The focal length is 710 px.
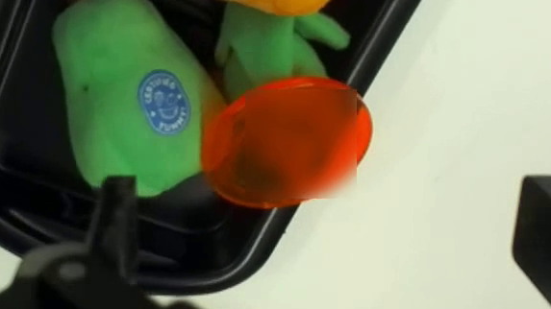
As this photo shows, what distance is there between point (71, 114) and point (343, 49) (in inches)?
4.32

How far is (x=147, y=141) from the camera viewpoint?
0.249 m

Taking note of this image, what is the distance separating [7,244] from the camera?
0.993 feet

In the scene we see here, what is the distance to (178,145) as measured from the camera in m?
0.253

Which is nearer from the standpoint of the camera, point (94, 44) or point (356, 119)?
point (94, 44)

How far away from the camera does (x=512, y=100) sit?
34.1 centimetres

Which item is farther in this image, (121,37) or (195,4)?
(195,4)

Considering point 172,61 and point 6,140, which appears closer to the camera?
point 172,61

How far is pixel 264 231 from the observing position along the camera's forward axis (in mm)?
320

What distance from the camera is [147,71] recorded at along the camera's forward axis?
24.8cm

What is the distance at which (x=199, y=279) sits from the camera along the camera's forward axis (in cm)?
33.1

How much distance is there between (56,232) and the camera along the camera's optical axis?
30.9 centimetres

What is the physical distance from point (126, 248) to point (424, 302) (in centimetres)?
29.5

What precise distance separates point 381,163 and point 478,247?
0.078 metres

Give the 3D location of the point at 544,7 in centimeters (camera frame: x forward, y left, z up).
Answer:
(32.0, -11.5, 6.5)

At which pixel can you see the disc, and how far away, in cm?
(280, 146), 27.0 cm

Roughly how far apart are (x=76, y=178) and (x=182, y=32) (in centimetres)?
8.6

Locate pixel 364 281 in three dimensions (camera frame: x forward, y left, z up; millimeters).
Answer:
(384, -45, -66)
